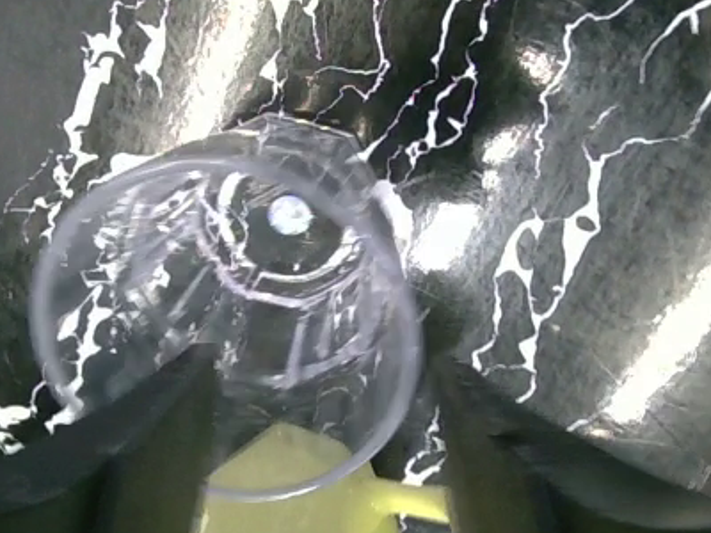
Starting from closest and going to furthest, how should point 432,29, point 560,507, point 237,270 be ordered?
point 560,507 → point 432,29 → point 237,270

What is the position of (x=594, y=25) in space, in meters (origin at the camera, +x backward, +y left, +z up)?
(-0.200, -0.068, 0.068)

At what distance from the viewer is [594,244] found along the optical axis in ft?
0.736

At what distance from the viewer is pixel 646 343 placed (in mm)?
237

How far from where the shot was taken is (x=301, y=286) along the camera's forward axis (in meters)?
0.226

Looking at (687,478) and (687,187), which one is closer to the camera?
(687,187)

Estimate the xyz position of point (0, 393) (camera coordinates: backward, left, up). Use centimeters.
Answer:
(-26.6, 14.0, -5.0)

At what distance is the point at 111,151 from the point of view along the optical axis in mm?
224

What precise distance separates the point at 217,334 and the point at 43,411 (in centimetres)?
10.7

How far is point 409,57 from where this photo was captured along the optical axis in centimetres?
20.6

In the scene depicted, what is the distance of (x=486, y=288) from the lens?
0.233 metres

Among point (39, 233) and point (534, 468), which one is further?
point (39, 233)

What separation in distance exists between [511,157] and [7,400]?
0.691 ft

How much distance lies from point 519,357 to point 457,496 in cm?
11.9

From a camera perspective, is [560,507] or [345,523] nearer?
[560,507]

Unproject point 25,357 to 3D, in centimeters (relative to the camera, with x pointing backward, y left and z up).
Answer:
(-25.9, 12.6, -3.5)

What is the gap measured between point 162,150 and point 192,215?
2.5cm

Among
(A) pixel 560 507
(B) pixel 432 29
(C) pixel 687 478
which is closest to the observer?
(A) pixel 560 507

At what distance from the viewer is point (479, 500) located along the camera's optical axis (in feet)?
0.366

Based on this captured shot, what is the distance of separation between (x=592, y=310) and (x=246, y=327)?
115mm

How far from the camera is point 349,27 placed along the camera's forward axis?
0.205m

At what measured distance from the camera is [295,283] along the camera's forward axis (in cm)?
22.7

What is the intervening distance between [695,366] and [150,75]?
205 mm
